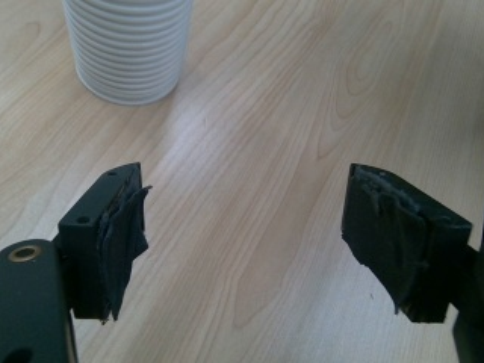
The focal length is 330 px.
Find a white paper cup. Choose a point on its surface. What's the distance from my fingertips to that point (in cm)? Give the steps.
Where the fingertips would meet: at (239, 203), depth ≈ 11.4 cm
White paper cup: at (127, 34), depth ≈ 17.0 cm
Ahead = object depth - fingertip depth = 17.0 - 11.4 = 5.6 cm
Right of the fingertips ≈ -5.3 cm
Down from the fingertips ≈ -8.4 cm
Straight-line distance = sqrt(ahead^2 + right^2 + down^2) = sqrt(5.6^2 + (-5.3)^2 + (-8.4)^2) = 11.4 cm
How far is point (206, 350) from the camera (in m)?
0.16
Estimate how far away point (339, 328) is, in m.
0.18
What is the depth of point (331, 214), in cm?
21.3
